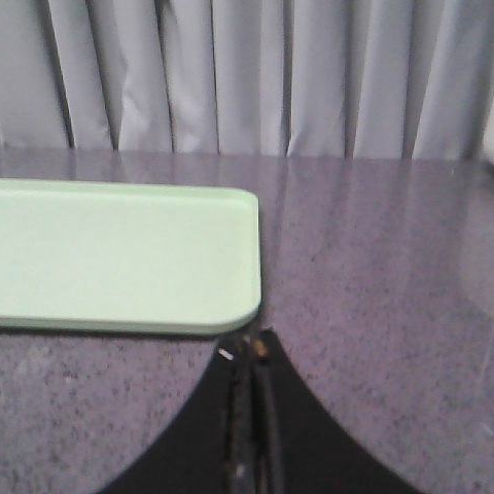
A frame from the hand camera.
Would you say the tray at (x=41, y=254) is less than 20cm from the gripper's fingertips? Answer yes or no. No.
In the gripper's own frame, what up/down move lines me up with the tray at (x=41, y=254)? Down 8.6cm.
